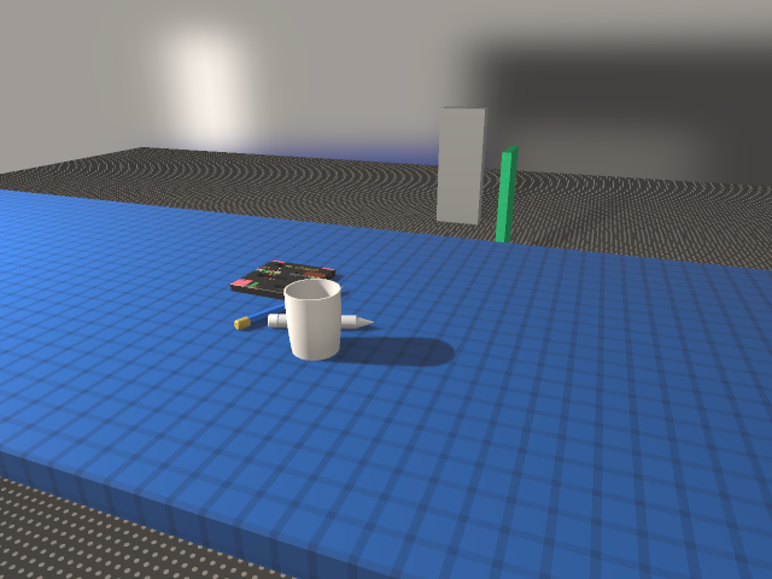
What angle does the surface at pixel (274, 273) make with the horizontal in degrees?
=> About 2 deg
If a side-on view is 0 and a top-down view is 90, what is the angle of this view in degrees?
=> About 23 deg
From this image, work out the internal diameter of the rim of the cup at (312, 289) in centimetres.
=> About 5 cm
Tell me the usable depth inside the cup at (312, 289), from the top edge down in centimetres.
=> About 6 cm
